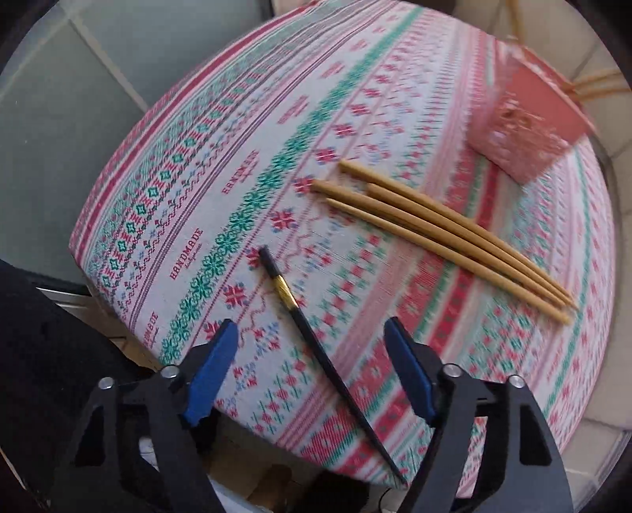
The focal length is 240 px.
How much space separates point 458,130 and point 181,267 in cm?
25.6

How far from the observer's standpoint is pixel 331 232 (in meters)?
0.155

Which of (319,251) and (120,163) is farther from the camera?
(120,163)

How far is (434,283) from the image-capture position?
0.470 feet

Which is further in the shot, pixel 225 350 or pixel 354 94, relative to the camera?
pixel 354 94

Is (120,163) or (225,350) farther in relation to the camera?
(120,163)

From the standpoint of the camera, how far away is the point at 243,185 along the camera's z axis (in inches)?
6.55

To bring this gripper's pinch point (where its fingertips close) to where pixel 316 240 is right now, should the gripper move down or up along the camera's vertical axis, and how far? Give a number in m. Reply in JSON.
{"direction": "up", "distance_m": 0.049}

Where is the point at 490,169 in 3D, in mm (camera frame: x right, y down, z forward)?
(153, -79, 156)

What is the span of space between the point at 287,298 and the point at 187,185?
0.400 feet

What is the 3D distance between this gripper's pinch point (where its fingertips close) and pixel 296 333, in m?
0.020

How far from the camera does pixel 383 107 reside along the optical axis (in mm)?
174

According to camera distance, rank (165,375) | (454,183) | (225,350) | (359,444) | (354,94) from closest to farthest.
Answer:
(165,375) → (225,350) → (359,444) → (454,183) → (354,94)

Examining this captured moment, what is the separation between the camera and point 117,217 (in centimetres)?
17.3

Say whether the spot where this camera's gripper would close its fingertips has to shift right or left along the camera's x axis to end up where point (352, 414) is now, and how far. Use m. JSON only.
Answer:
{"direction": "right", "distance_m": 0.024}

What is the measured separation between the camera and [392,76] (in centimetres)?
18.2

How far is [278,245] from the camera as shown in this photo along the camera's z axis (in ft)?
0.510

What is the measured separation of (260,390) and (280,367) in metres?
0.021

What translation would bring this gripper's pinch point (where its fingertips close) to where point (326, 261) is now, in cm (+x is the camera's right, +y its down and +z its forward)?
(0.8, -3.6, 2.2)

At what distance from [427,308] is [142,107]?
362 mm

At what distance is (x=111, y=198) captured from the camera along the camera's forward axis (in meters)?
0.178

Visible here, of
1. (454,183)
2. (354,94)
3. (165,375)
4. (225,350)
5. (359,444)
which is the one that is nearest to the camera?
(165,375)

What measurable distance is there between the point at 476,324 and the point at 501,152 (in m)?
0.142

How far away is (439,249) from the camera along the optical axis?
14.4cm

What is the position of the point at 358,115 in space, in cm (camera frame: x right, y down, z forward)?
(3.8, -12.0, 17.3)

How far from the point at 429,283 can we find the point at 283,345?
0.100 metres

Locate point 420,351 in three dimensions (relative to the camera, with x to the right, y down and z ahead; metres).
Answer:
(0.043, 0.036, 0.085)
